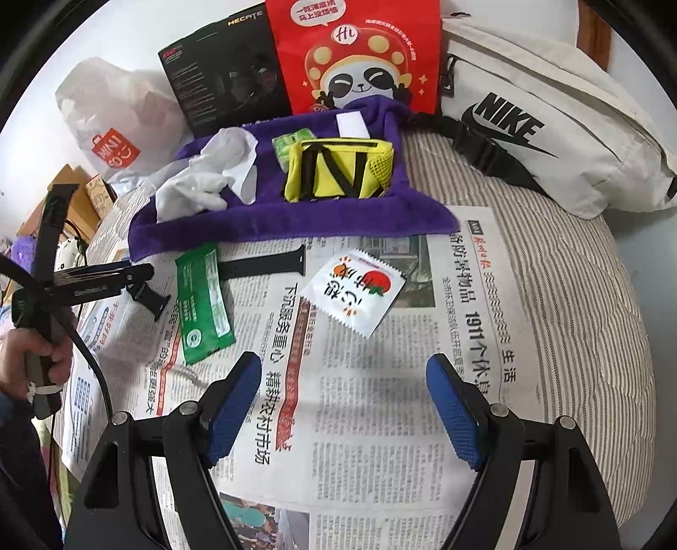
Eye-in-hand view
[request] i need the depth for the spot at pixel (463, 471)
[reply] 4.9 inches
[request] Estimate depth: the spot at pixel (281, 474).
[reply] 5.4 inches
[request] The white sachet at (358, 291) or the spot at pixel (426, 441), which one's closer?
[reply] the spot at pixel (426, 441)
